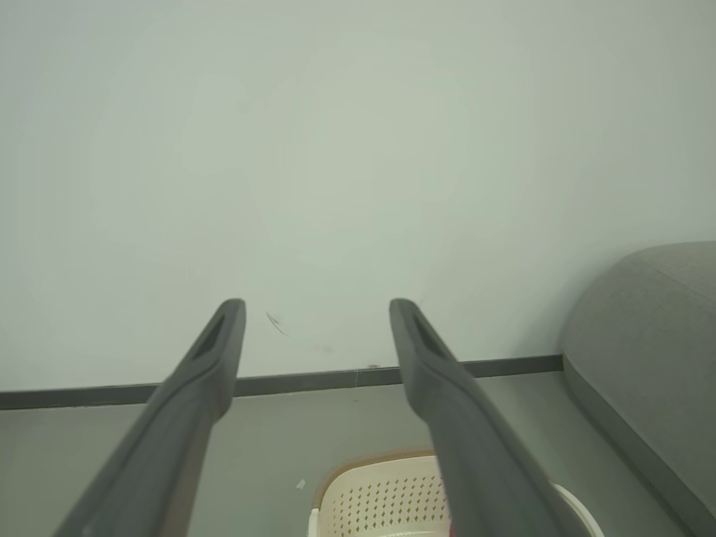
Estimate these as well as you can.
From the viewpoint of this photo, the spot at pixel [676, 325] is 51.9 cm away.
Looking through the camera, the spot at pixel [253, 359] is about 66.7 cm away.
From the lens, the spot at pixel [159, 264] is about 54.0 cm away.
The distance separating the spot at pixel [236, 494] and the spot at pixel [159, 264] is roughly 36.8 cm.
